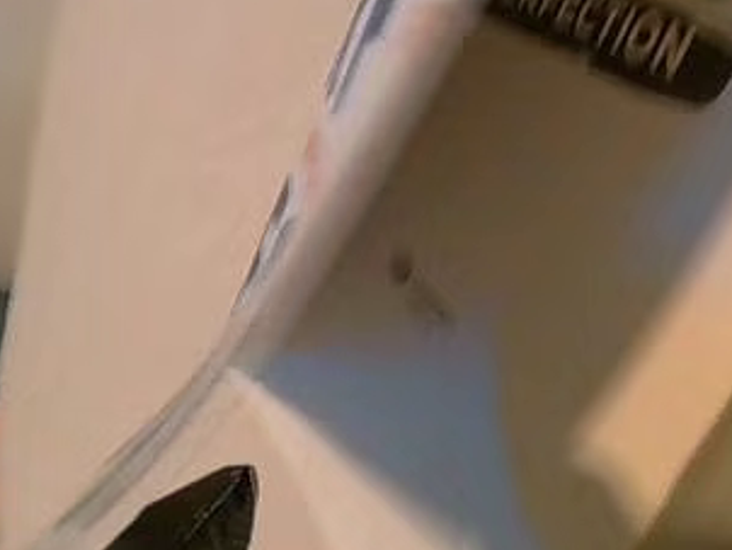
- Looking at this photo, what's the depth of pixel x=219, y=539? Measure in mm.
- Looks like 96 mm.
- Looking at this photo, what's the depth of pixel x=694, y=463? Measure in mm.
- Looks like 91 mm.
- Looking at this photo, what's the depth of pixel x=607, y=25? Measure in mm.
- Looks like 121 mm.
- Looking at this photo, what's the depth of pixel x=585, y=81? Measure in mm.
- Looks like 121 mm.
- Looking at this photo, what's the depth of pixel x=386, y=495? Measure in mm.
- Looks like 140 mm.
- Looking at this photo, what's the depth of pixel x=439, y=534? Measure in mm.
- Looks like 123 mm.
